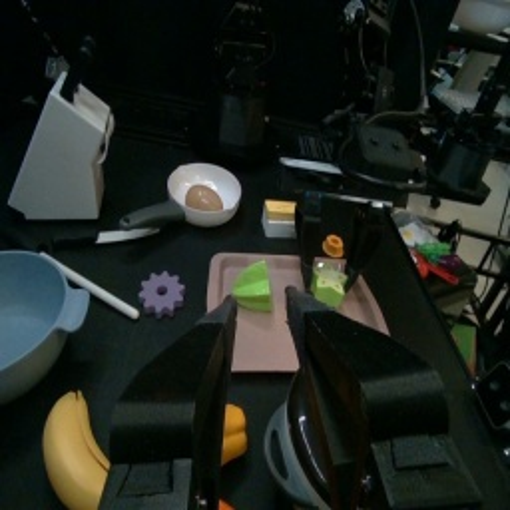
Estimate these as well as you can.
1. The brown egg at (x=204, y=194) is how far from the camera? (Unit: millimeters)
Somewhere near 467 millimeters.
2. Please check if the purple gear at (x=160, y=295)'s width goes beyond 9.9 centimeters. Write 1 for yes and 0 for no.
0
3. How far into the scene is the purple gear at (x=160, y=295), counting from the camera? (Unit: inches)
Close to 14.4 inches.
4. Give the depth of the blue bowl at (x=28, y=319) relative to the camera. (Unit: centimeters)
Close to 31.6 centimeters.
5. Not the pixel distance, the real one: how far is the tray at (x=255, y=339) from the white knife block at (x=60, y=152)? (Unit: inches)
Looks like 11.7 inches.
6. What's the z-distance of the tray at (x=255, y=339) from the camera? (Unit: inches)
14.1 inches from the camera.
